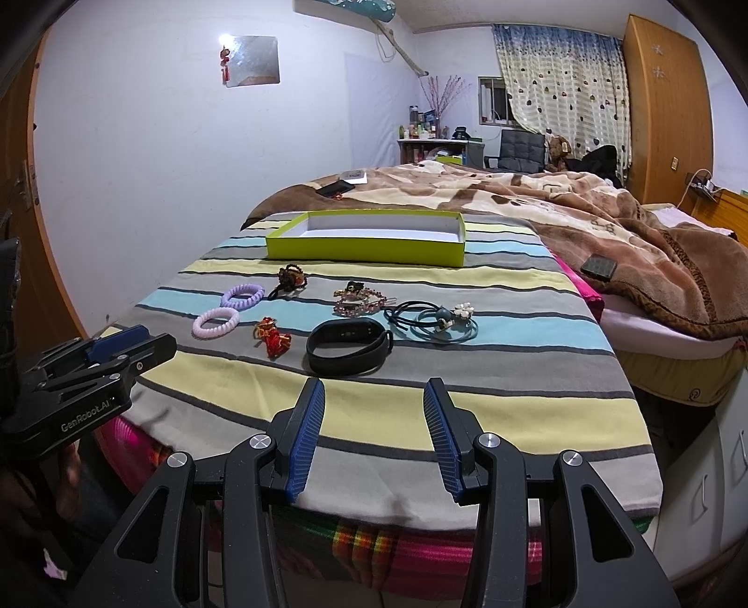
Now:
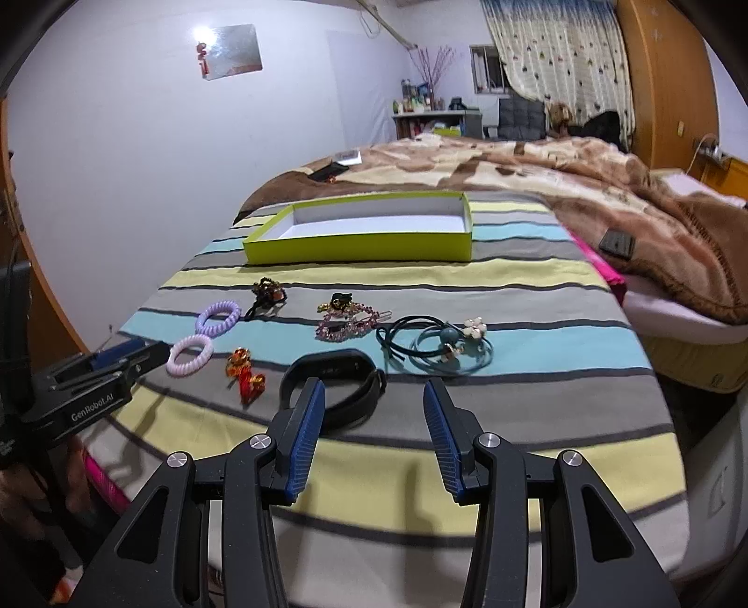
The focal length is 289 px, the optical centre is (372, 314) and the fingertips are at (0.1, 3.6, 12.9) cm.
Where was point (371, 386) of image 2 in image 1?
[382, 342]
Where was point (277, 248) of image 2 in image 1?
[296, 245]
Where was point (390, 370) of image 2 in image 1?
[395, 337]
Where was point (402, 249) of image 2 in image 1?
[404, 254]
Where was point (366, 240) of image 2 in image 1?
[375, 244]
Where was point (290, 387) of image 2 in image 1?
[314, 344]
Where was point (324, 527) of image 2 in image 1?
[342, 448]
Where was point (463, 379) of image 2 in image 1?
[453, 346]
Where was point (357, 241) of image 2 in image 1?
[367, 244]
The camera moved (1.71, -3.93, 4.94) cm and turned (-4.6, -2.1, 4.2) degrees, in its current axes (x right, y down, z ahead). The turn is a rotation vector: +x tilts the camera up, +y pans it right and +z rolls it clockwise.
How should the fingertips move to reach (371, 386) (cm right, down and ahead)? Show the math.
Match in image 1: (382, 342)
Lens distortion: small
Without the rotation = (382, 342) rotated by (4.6, 2.1, -4.2) degrees = (394, 318)
Shift in y = 318 − 386 = -68 px
Pixels from centre = 318 − 314 = 4 px
Depth = (focal length × move down − pixels from centre × move ahead) / shift = (289 × (-3.93) − 4 × 4.94) / (-68) = (-1135.77 − 19.76) / (-68) = -1155.53 / (-68) = 17.0 cm
Right of the camera ≈ 0.0 cm
Down from the camera ≈ 4.4 cm
Offset = (right, down, depth) − fingertips = (0.0, 4.4, 17.0) − (0.1, 3.6, 12.9) = (-0.1, 0.8, 4.1) cm
Between the fingers? no
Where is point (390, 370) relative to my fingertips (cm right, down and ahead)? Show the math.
Match in image 1: (395, 337)
Lens distortion: small
Without the rotation = (395, 337) rotated by (4.6, 2.1, -4.2) degrees = (406, 312)
Shift in y = 312 − 370 = -58 px
Pixels from centre = 312 − 314 = -2 px
Depth = (focal length × move down − pixels from centre × move ahead) / shift = (289 × (-3.93) − (-2) × 4.94) / (-58) = (-1135.77 − (-9.88)) / (-58) = -1125.89 / (-58) = 19.4 cm
Right of the camera = (x − centre x) × depth / focal length = (390 − 372) × 19.4 / 289 = 1.2 cm
Down from the camera = (y − centre y) × depth / focal length = (370 − 314) × 19.4 / 289 = 3.8 cm
Offset = (right, down, depth) − fingertips = (1.2, 3.8, 19.4) − (0.1, 3.6, 12.9) = (1.1, 0.2, 6.5) cm
Between the fingers? no
